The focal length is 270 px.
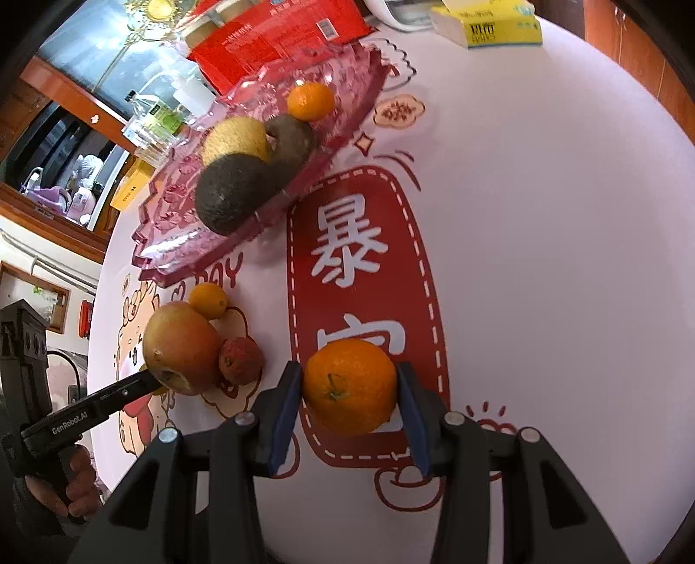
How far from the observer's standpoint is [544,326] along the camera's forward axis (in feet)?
0.38

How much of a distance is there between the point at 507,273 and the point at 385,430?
0.366ft

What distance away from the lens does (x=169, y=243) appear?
0.637ft

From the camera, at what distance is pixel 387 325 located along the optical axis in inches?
5.94

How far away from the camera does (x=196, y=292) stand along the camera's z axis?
188 mm

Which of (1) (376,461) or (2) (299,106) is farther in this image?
(2) (299,106)

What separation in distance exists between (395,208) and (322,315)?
3.40 inches

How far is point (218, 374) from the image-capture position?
0.17 m

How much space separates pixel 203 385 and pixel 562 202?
0.27m

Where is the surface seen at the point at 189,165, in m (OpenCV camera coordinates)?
(-0.188, -0.159, 0.244)

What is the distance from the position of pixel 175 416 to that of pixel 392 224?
261 millimetres

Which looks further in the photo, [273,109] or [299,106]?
[273,109]

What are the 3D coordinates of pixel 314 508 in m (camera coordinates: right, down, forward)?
(-0.022, 0.137, 0.133)

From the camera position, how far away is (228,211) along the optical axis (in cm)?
13.4

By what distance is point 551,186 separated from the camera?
0.13 m

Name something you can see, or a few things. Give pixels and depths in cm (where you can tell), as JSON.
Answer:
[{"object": "larger orange", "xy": [348, 385], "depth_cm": 9.7}, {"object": "yellow tissue pack", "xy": [491, 21]}]

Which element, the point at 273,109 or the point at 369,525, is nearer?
the point at 369,525

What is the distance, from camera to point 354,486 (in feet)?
0.42
